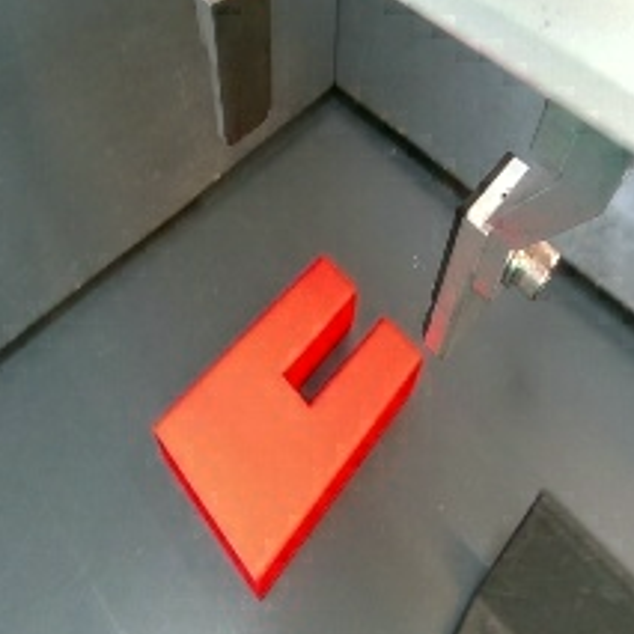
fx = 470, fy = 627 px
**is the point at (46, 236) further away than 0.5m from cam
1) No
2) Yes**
1) No

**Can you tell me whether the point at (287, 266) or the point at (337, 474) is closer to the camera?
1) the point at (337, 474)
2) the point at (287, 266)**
1) the point at (337, 474)

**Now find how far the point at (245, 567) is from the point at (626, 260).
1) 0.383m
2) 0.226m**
2) 0.226m

